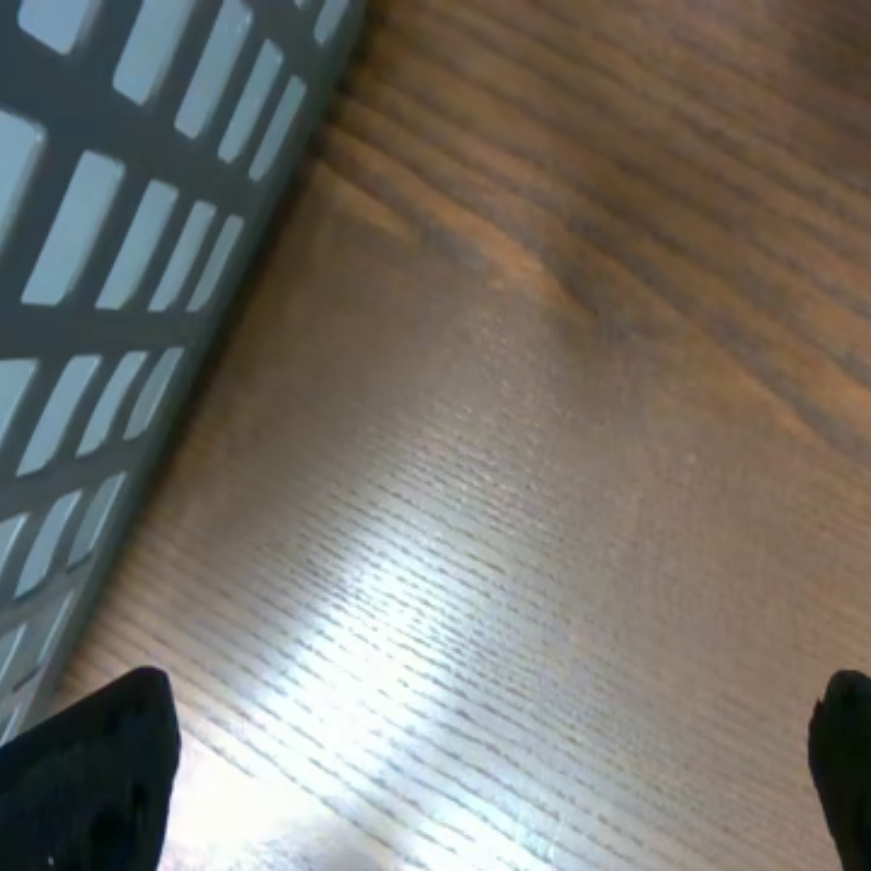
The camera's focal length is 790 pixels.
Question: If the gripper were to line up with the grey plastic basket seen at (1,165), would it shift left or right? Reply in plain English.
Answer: To line up with the grey plastic basket seen at (1,165), the gripper must shift left.

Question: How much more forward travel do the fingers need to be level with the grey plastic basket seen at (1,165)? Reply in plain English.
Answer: Depth-wise, along the approach, the grey plastic basket seen at (1,165) lies in front of the fingers by 0.037 m.

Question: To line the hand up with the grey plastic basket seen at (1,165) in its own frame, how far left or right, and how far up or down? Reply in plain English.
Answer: The alignment correction needed for the grey plastic basket seen at (1,165) in the gripper's own frame is 0.063 m to the left and 0.059 m up.

